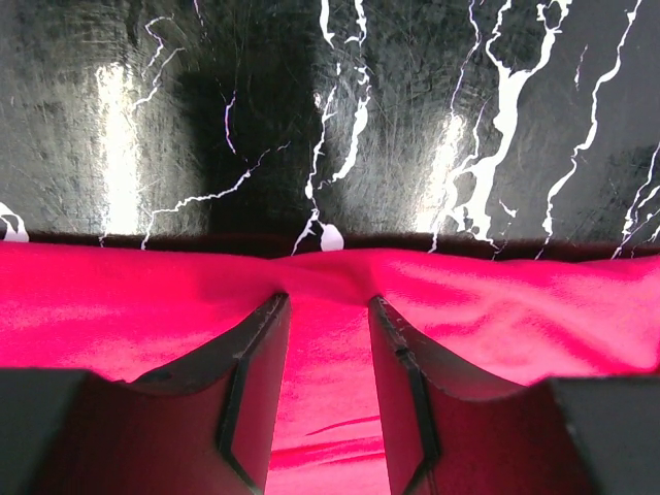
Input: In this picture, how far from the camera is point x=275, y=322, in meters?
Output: 0.117 meters
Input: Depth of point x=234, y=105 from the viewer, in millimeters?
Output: 113 millimeters
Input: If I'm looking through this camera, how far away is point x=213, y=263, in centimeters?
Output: 13.1 centimeters
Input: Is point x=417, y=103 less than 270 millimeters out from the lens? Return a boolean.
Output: true
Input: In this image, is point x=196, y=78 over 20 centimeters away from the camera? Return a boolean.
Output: false
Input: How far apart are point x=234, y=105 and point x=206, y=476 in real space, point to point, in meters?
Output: 0.092 meters
